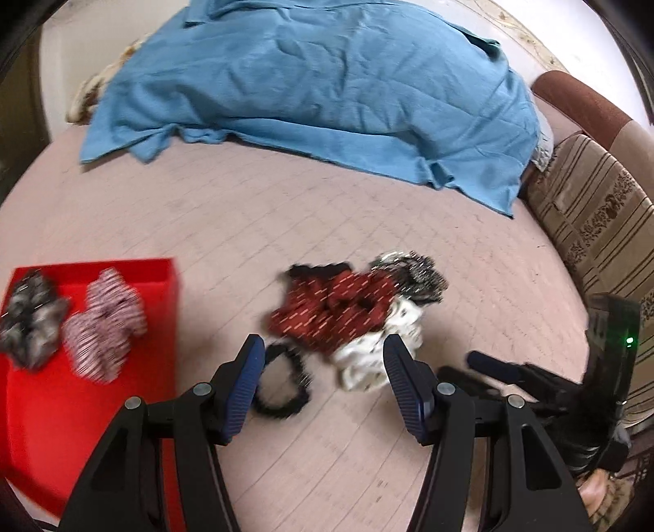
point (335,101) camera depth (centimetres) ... 34.7
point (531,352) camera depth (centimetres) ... 24.8
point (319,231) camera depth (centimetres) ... 28.2
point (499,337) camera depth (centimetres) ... 25.4
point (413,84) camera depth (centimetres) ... 32.5
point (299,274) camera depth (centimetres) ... 22.3
